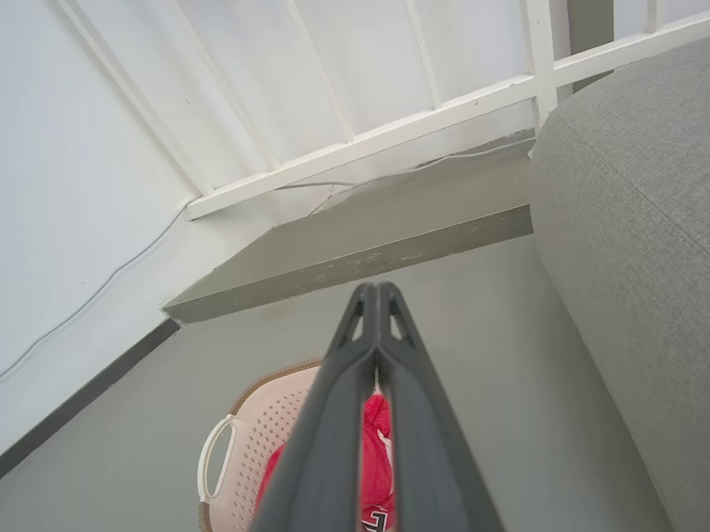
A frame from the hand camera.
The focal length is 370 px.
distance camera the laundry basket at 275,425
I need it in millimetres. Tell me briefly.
It's roughly 544 mm from the lens.
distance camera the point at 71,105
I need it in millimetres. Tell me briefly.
It's roughly 712 mm from the lens.
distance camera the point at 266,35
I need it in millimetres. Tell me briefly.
It's roughly 849 mm from the lens.
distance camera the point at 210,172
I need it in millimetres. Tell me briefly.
It's roughly 909 mm from the lens.
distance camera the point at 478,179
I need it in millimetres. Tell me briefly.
It's roughly 796 mm from the lens.
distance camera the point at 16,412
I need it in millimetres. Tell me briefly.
It's roughly 818 mm from the lens.
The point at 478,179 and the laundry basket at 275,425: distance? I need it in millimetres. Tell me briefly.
About 639 mm.
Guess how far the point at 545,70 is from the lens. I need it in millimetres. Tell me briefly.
Somewhere near 639 mm.
